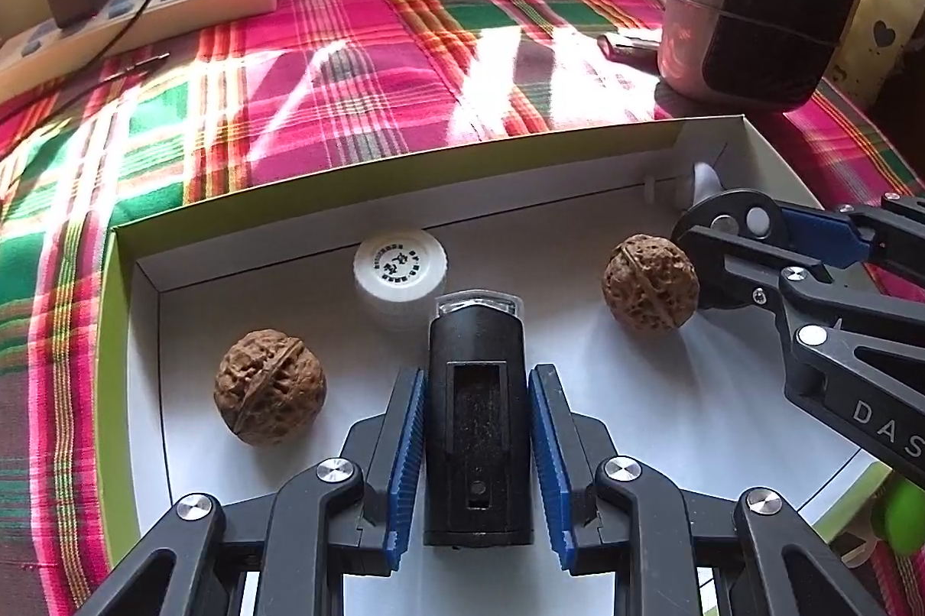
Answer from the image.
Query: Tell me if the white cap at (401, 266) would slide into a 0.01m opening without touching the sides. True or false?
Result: false
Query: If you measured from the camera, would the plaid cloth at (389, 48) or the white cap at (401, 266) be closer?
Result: Going with the white cap.
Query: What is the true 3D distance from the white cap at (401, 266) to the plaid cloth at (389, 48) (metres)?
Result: 0.156m or so.
